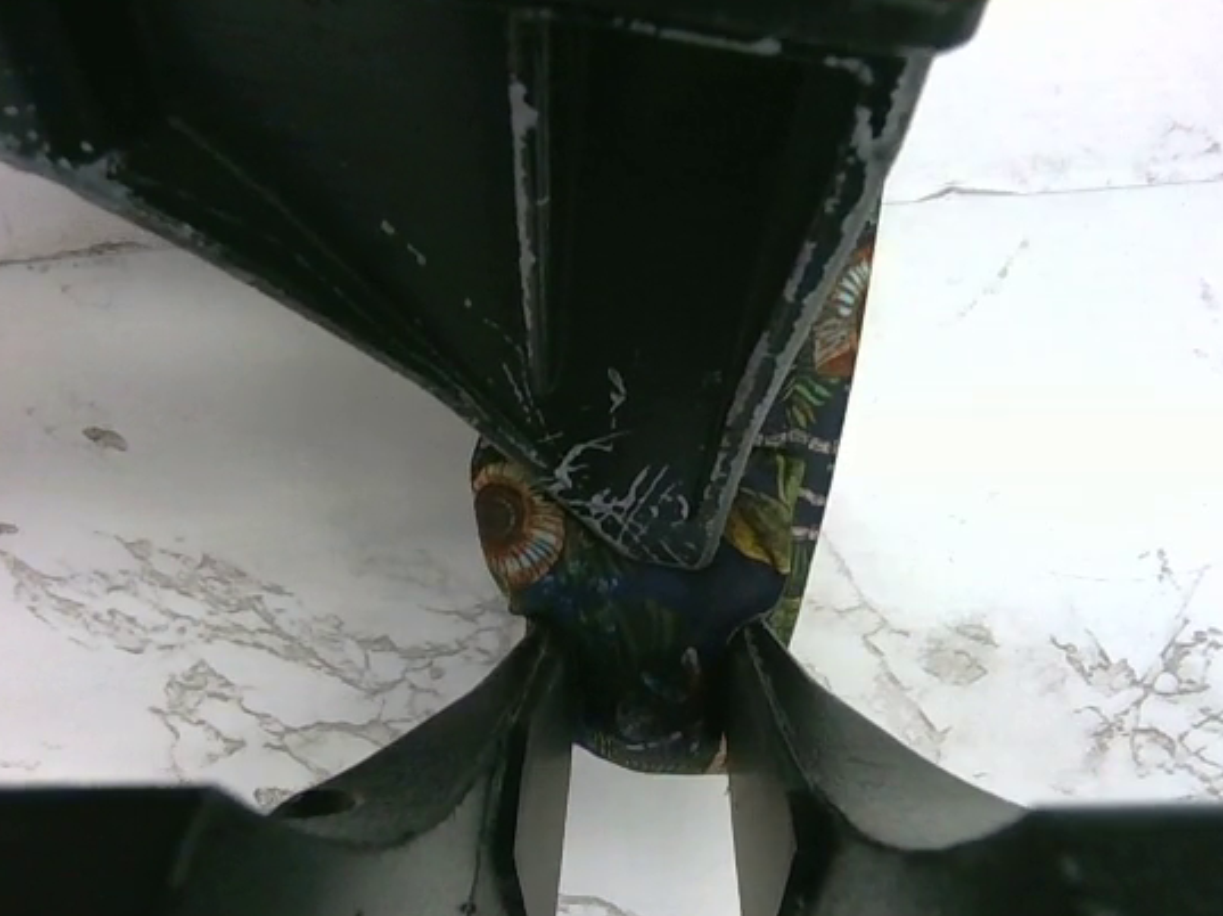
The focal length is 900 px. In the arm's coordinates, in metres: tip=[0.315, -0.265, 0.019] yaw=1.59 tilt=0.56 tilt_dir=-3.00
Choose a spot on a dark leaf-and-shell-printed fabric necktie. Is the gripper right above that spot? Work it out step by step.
Dark leaf-and-shell-printed fabric necktie: at (641, 627)
Spot straight below the gripper: (648, 628)
Offset right in the image ≈ 0.001 m
Offset up in the image ≈ 0.011 m
Image right, in the arm's axes = (cos(yaw), sin(yaw)) = (cos(1.59), sin(1.59)) = (-0.019, 1.000)
Image up, in the arm's axes = (-sin(yaw), cos(yaw)) = (-1.000, -0.019)
Move = offset right × image right + offset up × image up = 0.001 × (-0.019, 1.000) + 0.011 × (-1.000, -0.019) = (-0.011, 0.001) m
Goal = tip + move = (0.315, -0.265) + (-0.011, 0.001) = (0.304, -0.264) m
Distance to move = √((-0.011)² + 0.001²) = 0.011 m
Lined up (within 0.02 m)? 0.011 < 0.02, so yes
